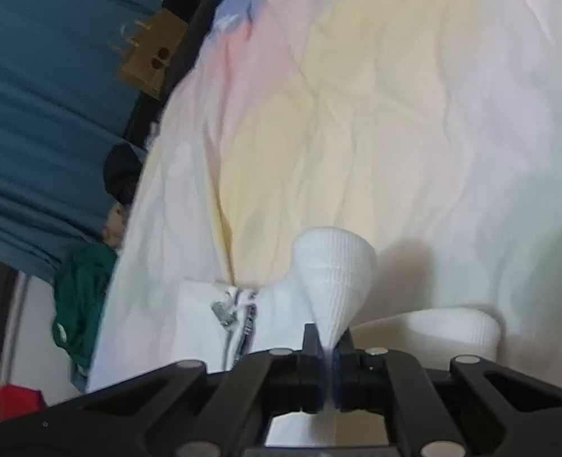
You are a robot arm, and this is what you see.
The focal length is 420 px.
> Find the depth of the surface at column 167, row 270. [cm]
47.8 centimetres
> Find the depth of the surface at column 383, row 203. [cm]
24.2 centimetres
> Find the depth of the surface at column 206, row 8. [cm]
108.9 centimetres
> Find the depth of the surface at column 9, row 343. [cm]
146.4 centimetres
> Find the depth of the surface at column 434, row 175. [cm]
21.6 centimetres
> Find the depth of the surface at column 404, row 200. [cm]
22.9 centimetres
